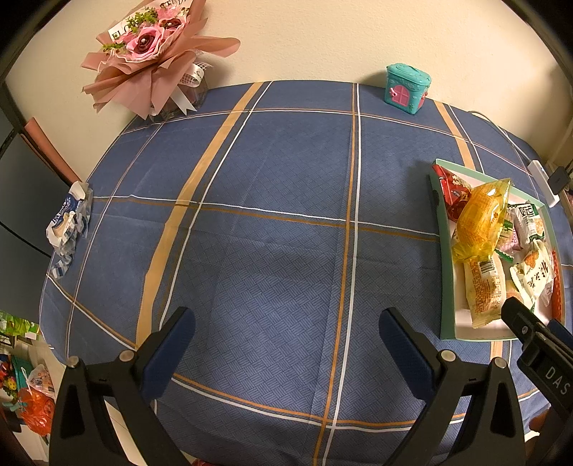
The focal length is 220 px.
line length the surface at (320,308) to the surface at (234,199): 17.2 cm
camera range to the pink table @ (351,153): Pink table not found
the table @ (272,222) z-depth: 25.3 cm
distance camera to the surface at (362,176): 26.7 cm
